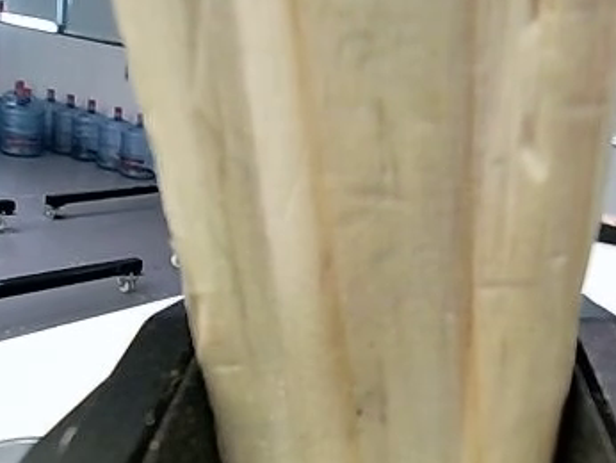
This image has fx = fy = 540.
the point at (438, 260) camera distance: 54 millimeters
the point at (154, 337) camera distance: 72 millimeters
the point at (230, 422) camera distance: 67 millimeters
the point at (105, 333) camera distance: 430 millimeters
